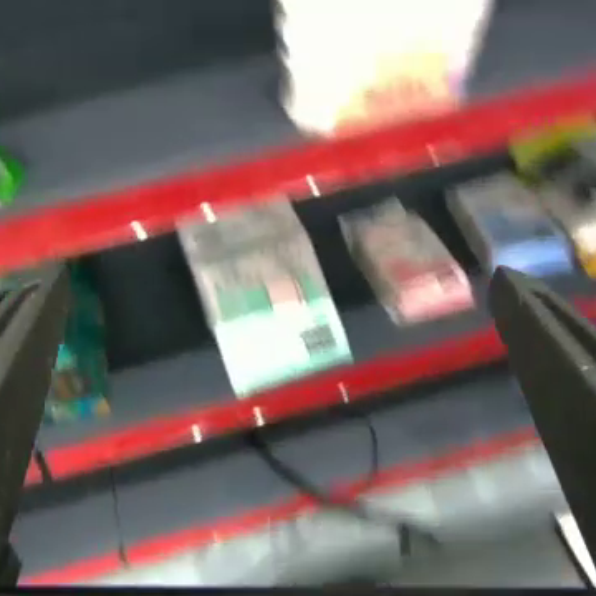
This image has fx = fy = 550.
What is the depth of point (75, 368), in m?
0.656
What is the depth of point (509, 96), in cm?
45.5
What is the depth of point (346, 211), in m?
0.920
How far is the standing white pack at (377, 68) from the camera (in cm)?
42.2
